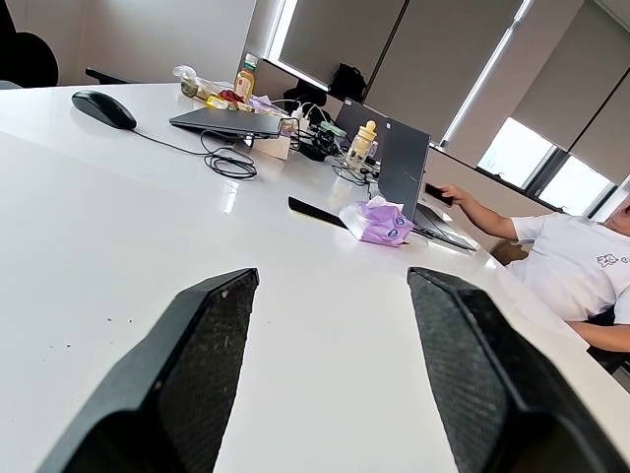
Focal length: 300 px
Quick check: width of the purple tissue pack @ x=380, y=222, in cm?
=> 9.4 cm
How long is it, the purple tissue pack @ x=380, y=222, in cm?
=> 15.1 cm
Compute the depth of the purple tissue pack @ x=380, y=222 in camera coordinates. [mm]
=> 580 mm
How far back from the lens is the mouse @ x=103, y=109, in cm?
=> 50.8 cm
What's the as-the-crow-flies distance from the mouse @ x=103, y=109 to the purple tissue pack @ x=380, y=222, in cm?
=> 52.3 cm
